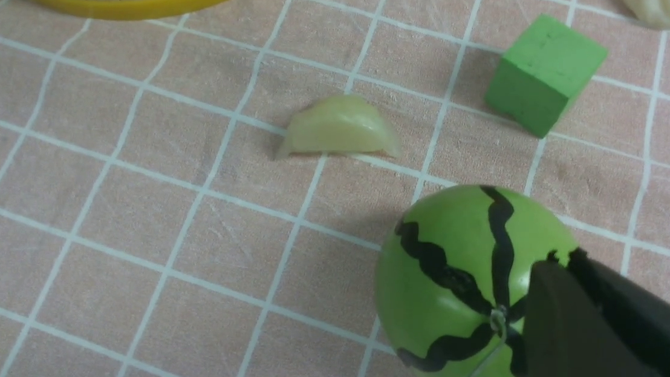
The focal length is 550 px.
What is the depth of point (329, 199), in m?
0.26
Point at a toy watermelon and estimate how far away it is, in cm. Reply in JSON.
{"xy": [468, 241], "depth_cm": 17.7}
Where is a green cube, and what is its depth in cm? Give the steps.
Position in the image: (551, 61)
Endpoints: (508, 49), (576, 98)
Apparent span = sqrt((576 - 508)**2 + (98 - 49)**2) = 84 px
Physical span ~ 3.6 cm
Depth = focal length * physical span / apparent span = 550 * 3.6 / 84 = 23.6 cm
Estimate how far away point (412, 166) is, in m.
0.26
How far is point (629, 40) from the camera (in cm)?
28.6
